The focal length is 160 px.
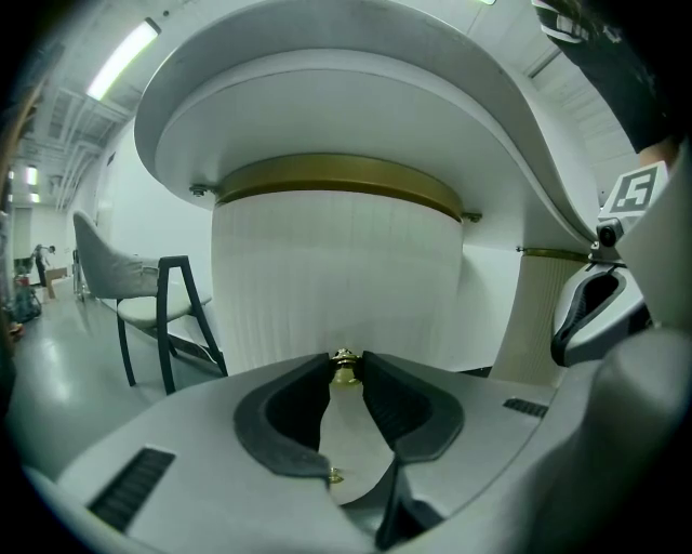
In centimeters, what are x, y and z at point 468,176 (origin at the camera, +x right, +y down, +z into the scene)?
(10.3, -8.1, 10.4)

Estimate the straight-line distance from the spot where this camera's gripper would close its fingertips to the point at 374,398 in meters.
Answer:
0.035

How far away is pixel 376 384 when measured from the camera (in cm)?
8.5

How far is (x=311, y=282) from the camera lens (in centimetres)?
10.8

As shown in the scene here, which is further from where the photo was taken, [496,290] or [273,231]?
[496,290]

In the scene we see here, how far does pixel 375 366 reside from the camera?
87mm

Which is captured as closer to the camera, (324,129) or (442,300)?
(324,129)

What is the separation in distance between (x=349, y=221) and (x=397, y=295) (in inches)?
2.50

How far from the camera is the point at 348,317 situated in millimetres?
112

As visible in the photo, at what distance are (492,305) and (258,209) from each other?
0.985m

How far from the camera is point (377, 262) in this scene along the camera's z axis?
112mm

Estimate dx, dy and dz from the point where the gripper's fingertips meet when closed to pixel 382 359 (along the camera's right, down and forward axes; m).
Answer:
(0.014, -0.002, -0.020)

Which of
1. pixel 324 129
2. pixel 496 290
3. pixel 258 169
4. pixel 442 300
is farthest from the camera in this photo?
pixel 496 290

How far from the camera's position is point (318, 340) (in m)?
0.111

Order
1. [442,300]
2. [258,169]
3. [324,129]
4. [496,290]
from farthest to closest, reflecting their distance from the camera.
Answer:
[496,290] > [442,300] > [258,169] > [324,129]

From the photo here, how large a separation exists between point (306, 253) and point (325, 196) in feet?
0.134

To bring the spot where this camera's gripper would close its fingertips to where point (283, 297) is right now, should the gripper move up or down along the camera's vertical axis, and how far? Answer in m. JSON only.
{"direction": "up", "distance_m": 0.037}

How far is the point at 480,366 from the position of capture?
2.409 ft

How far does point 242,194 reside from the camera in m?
0.109

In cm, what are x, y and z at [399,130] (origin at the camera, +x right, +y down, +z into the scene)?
(3.3, -8.5, 7.6)

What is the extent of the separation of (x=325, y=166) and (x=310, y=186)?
1.9cm

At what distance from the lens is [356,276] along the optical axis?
0.361 feet

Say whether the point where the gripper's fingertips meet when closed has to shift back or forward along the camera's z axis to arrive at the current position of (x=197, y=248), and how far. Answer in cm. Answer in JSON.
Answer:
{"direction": "forward", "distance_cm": 52.1}

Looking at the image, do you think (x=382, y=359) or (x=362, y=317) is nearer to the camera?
(x=382, y=359)

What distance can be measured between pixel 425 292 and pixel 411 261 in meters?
0.029

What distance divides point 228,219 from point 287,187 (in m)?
0.057

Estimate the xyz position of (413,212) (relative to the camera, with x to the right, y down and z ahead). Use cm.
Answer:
(5.2, -4.7, 11.4)
